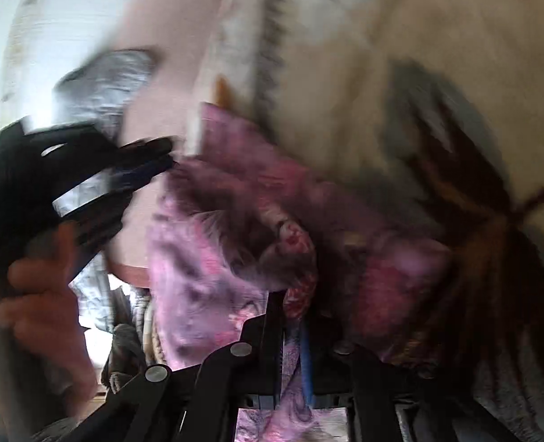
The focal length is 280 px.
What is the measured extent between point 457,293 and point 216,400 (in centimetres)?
6.7

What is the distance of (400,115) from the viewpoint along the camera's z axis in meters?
0.08

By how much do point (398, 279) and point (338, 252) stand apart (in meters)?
0.03

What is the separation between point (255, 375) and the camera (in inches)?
2.76

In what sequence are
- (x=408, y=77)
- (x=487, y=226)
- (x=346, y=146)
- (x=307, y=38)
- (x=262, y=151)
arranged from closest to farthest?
(x=487, y=226) → (x=408, y=77) → (x=346, y=146) → (x=307, y=38) → (x=262, y=151)

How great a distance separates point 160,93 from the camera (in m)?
0.42

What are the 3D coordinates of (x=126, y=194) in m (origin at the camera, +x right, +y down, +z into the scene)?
(-0.101, -0.019, 0.174)

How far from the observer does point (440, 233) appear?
2.60 inches

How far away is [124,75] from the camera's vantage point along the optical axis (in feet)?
1.21

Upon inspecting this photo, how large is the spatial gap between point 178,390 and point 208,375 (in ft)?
0.04

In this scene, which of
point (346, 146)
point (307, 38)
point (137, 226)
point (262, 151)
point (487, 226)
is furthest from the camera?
point (137, 226)

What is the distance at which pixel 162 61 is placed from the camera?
396mm

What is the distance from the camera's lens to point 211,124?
0.703 ft

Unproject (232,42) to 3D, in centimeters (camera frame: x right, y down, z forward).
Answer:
(-4.3, -18.8, 24.6)

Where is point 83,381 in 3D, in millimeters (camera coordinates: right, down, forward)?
(-103, 86, 105)

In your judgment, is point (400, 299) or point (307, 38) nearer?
point (400, 299)

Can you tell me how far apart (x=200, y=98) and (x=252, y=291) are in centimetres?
32.5

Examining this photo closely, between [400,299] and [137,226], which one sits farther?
[137,226]

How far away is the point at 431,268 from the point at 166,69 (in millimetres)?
493

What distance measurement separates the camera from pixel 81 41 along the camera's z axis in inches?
17.37

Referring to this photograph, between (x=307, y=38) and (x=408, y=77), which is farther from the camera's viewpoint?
(x=307, y=38)

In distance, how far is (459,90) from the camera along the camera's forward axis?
5.8 centimetres

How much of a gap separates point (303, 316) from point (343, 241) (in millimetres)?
31
